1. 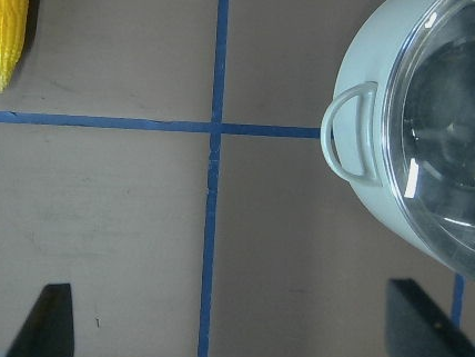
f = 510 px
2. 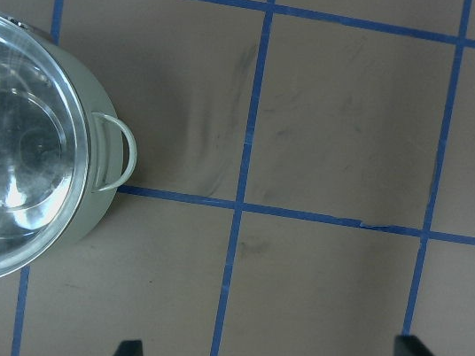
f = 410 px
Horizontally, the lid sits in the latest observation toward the left.
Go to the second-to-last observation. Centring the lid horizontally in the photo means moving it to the left.
